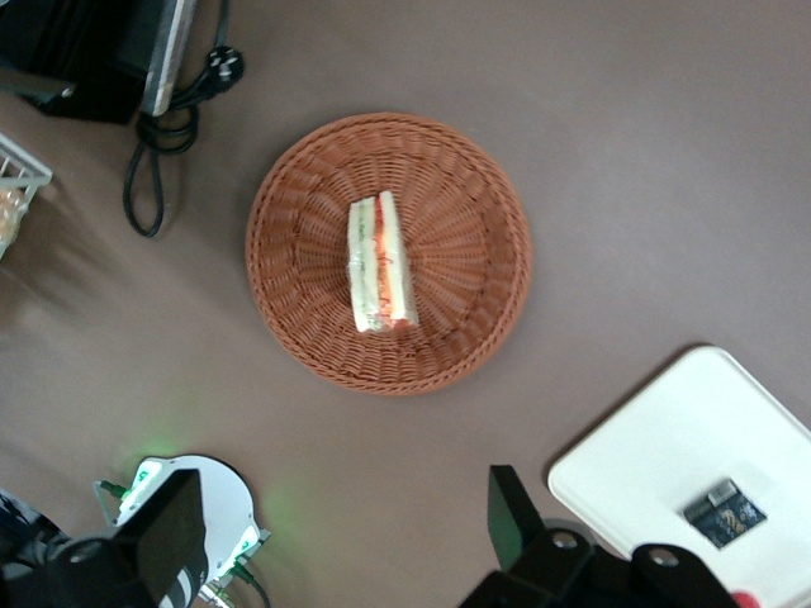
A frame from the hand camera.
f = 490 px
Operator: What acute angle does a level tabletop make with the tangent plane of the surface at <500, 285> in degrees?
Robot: ~61 deg
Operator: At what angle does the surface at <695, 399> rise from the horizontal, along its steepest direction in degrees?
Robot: ~1 deg
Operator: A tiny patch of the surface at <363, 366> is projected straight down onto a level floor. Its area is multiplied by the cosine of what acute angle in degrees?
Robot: ~58 deg
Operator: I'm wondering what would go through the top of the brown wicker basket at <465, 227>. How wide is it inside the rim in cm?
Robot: ~27.3 cm
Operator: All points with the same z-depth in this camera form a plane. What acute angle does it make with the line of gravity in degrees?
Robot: ~73 deg
